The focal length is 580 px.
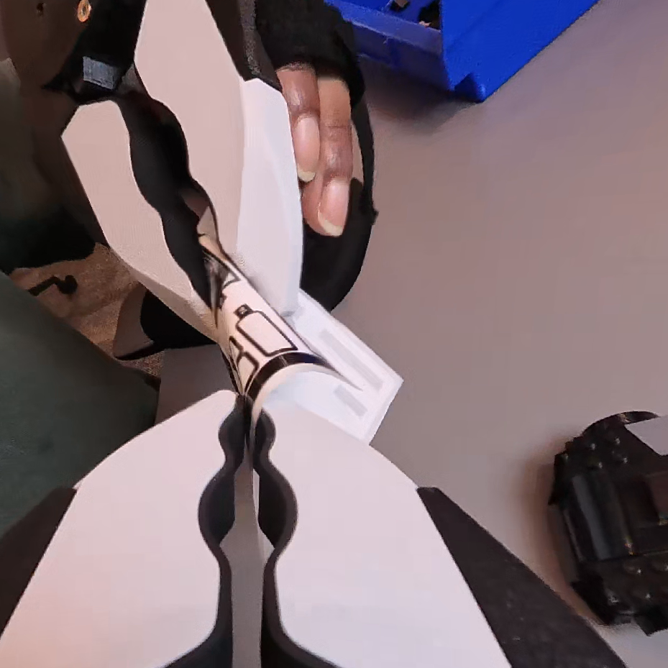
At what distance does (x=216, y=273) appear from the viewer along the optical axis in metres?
0.160

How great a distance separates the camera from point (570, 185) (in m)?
0.347

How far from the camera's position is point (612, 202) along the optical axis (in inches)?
12.92

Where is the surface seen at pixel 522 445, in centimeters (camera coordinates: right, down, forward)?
(8.1, 5.3, 26.8)

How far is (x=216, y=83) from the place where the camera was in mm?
153

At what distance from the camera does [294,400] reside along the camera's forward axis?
0.124 meters

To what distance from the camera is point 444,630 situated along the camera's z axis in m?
0.069

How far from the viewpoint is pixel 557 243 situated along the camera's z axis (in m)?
0.328

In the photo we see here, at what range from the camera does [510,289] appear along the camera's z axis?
32.3cm

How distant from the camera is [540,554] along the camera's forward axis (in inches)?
9.33
